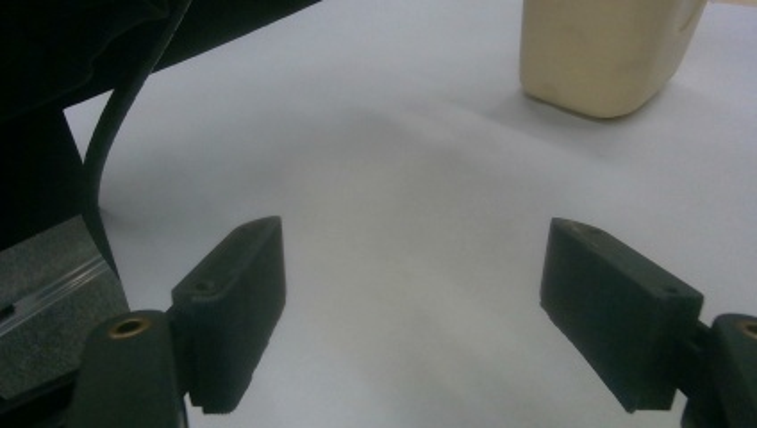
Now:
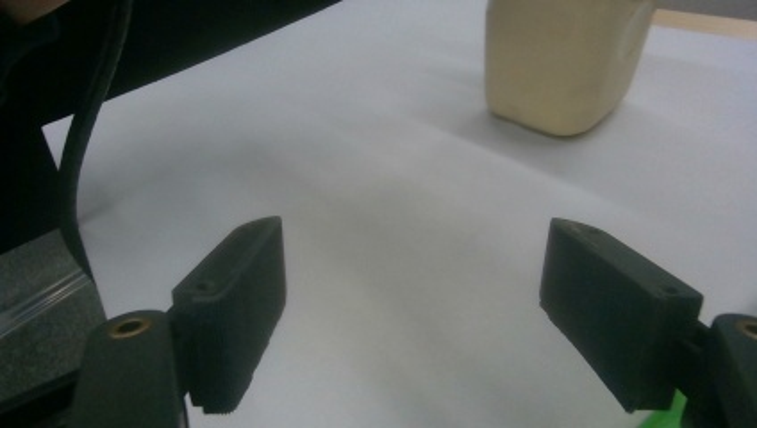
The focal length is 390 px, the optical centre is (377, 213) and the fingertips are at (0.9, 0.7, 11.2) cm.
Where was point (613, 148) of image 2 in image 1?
[659, 131]
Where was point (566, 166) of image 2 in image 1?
[602, 152]
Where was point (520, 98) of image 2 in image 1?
[559, 78]
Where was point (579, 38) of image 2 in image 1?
[631, 9]
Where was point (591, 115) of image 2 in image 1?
[637, 95]
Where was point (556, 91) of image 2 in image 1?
[600, 69]
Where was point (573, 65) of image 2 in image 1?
[622, 39]
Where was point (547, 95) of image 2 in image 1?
[589, 73]
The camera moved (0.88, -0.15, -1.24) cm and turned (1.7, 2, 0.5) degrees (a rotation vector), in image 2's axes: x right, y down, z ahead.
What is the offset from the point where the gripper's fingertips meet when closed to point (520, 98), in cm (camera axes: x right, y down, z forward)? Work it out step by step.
In image 1: (559, 78)
Lens distortion: small
Corrected for the turn = (559, 78) rotated by (-1.7, -2, -0.5) degrees = (540, 91)
Parallax in x = 540 − 520 = 20 px
Pixels from centre = 540 − 377 = 163 px
Depth = (focal length × move right − pixels from centre × move ahead) / parallax = (390 × 0.88 − 163 × (-1.24)) / 20 = (343.2 − (-202.12)) / 20 = 545.32 / 20 = 27.3 cm
Right of the camera = (x − centre x) × depth / focal length = (520 − 377) × 27.3 / 390 = 10.0 cm
Down from the camera = (y − centre y) × depth / focal length = (98 − 213) × 27.3 / 390 = -8.1 cm
From the fingertips = (right, down, depth) − fingertips = (10.0, -8.1, 27.3) − (0.9, 0.7, 11.2) = (9.1, -8.8, 16.1) cm
Is that point where the fingertips would close? no
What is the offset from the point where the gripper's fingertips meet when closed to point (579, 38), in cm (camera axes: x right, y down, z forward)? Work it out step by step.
In image 1: (631, 9)
Lens distortion: small
Corrected for the turn = (631, 9) rotated by (-1.7, -2, -0.5) degrees = (607, 26)
Parallax in x = 607 − 579 = 28 px
Pixels from centre = 607 − 377 = 230 px
Depth = (focal length × move right − pixels from centre × move ahead) / parallax = (390 × 0.88 − 230 × (-1.24)) / 28 = (343.2 − (-285.2)) / 28 = 628.4 / 28 = 22.4 cm
Right of the camera ≈ 11.7 cm
Down from the camera ≈ -10.2 cm
From the fingertips = (right, down, depth) − fingertips = (11.7, -10.2, 22.4) − (0.9, 0.7, 11.2) = (10.8, -10.9, 11.2) cm
Is that point where the fingertips would close? no
